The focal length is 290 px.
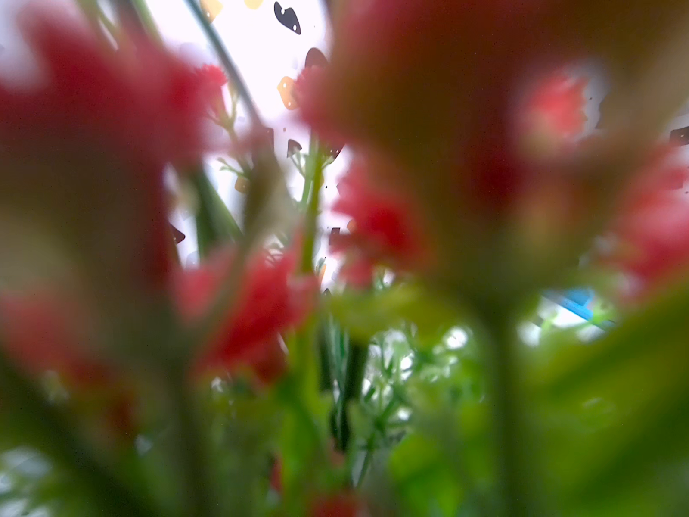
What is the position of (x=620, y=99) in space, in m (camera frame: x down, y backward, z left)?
(-0.027, -0.058, -0.050)

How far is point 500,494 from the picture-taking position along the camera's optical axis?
0.065 meters

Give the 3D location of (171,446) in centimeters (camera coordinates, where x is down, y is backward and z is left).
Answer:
(3.5, -5.4, 3.5)

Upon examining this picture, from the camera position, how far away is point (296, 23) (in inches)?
10.97

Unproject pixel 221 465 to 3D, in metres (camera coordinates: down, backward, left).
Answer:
(0.047, -0.066, 0.030)

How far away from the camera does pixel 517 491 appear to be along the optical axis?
0.194ft

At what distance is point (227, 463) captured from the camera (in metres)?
0.067

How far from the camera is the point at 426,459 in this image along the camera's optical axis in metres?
0.093

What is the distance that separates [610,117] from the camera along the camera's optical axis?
0.058 metres

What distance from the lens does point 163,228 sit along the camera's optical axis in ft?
0.182

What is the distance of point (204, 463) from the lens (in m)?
0.076

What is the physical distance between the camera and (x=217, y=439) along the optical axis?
0.068 meters
